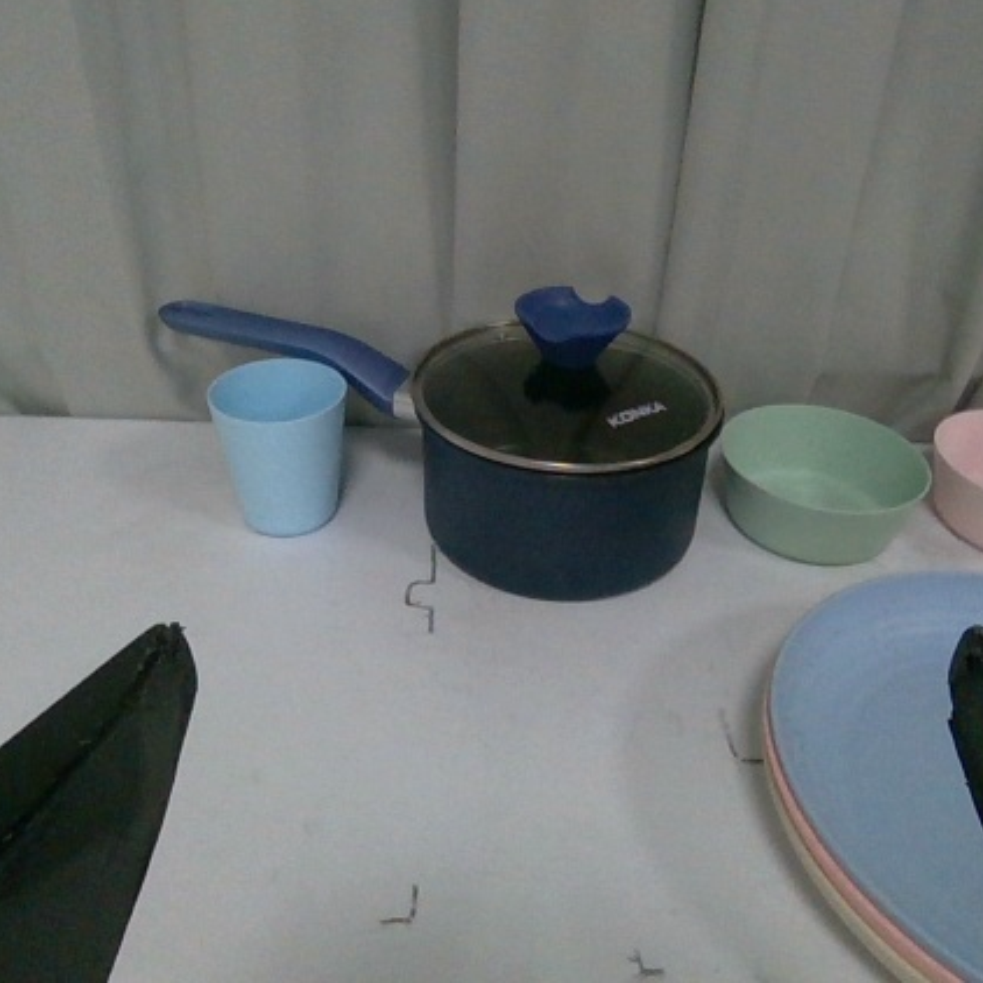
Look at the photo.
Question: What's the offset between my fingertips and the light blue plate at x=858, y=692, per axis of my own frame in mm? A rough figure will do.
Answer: right: 172; down: 246; forward: 233

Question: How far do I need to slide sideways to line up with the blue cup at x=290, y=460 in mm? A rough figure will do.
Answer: left: 105

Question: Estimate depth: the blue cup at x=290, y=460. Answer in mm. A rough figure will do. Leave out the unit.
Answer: 506

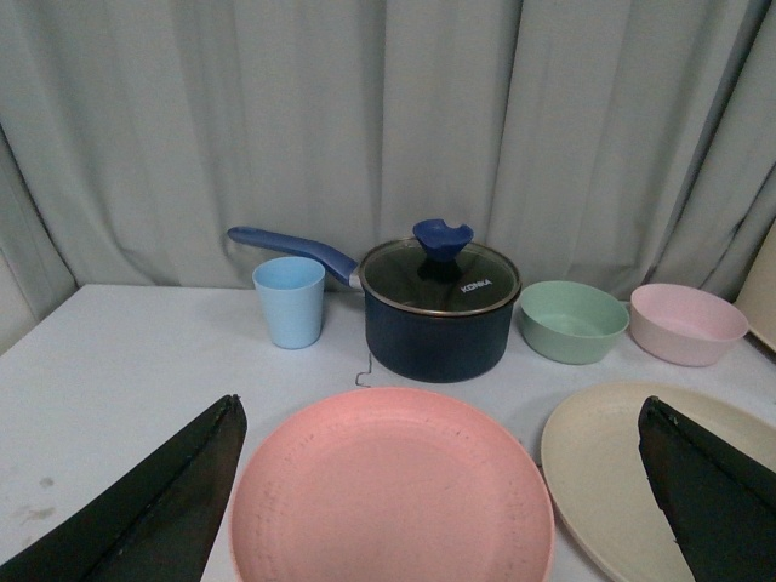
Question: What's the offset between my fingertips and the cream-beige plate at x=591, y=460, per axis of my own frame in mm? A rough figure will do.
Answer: right: 163; down: 252; forward: 206

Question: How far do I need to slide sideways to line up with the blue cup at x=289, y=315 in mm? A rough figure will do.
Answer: left: 112

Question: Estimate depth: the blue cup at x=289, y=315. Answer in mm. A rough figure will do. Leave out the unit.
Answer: 510

